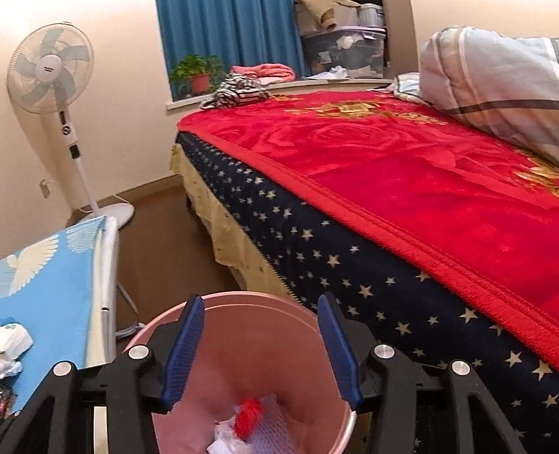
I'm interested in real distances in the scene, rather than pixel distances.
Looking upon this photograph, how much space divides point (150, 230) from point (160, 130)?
0.612 meters

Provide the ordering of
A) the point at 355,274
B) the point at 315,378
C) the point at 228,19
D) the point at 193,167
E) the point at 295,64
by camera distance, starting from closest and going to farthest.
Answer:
the point at 355,274 < the point at 315,378 < the point at 193,167 < the point at 228,19 < the point at 295,64

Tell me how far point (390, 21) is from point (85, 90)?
2.350 m

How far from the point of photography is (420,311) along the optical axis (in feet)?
0.475

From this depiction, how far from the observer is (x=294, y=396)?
0.364 m

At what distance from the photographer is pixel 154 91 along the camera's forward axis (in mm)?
1263

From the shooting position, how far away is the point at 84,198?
1.283 m

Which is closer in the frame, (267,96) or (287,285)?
(287,285)

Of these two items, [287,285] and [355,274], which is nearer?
[355,274]

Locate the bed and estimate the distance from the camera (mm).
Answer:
(393,191), 224 mm

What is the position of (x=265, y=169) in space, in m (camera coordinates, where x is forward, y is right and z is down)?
(0.330, -0.017, -0.071)

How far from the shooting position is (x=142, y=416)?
0.159 ft

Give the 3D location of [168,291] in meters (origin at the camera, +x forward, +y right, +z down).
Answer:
(0.837, -0.367, 0.213)

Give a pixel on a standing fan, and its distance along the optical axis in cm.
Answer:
[52, 72], 69.7 cm

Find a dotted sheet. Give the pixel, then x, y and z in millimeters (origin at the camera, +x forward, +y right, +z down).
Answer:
(278, 439), at (341, 5, 342)

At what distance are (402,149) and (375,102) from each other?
54.7cm

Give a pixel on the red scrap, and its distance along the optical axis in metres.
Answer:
[248, 418], 0.354 metres

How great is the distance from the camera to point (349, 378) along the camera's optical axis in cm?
6.9

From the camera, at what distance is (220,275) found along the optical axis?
89.6 cm

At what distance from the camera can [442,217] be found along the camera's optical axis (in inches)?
7.10

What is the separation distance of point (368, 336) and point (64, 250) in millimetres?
574
